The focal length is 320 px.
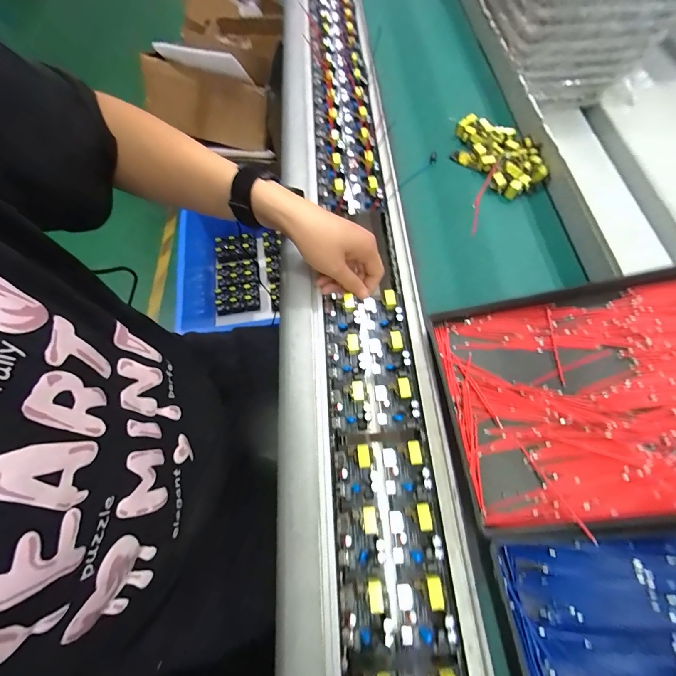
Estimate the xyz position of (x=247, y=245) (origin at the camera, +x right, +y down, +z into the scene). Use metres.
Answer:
(-0.344, -0.352, 1.204)

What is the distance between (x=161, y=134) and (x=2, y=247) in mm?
190

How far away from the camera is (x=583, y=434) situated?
26.3 cm

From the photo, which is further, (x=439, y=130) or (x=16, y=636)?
(x=439, y=130)

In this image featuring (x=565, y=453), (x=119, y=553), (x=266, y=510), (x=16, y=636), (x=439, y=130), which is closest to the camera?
(x=16, y=636)

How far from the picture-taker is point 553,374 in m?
0.291

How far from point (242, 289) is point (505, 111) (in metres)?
0.894

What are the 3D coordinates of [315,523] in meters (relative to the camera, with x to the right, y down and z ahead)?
(-0.020, 0.160, 0.272)

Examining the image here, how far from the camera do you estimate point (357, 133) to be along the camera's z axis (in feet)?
1.572

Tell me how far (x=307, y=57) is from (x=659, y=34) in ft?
2.096

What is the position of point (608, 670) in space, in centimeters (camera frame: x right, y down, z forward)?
(18.0, 22.1, 20.9)

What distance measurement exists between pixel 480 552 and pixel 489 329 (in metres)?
0.195

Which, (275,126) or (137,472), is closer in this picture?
(137,472)

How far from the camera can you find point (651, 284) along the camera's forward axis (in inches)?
11.66

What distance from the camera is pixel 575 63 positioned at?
596 millimetres

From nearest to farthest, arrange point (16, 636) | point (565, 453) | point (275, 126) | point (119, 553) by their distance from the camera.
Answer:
point (16, 636) < point (119, 553) < point (565, 453) < point (275, 126)

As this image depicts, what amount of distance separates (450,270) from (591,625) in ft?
1.163

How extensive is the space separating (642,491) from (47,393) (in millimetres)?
407

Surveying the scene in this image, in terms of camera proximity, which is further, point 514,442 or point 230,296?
point 230,296

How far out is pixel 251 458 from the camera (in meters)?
0.367

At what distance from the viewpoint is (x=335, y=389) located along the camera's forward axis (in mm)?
322

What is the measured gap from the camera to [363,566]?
263 mm

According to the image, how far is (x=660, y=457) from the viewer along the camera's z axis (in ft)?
0.810
